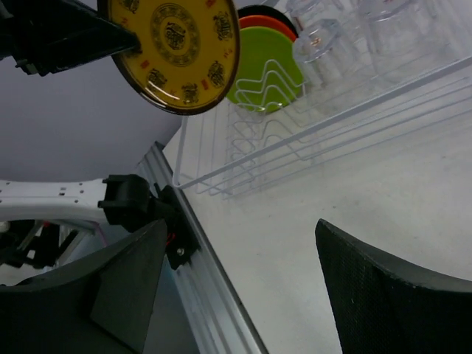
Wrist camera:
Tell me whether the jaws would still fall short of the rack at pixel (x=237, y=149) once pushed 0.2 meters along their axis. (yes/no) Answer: Yes
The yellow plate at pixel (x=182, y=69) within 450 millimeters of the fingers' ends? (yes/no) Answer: Yes
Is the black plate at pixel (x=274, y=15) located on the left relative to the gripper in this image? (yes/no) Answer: No
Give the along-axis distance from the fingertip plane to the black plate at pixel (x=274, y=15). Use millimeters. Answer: 402
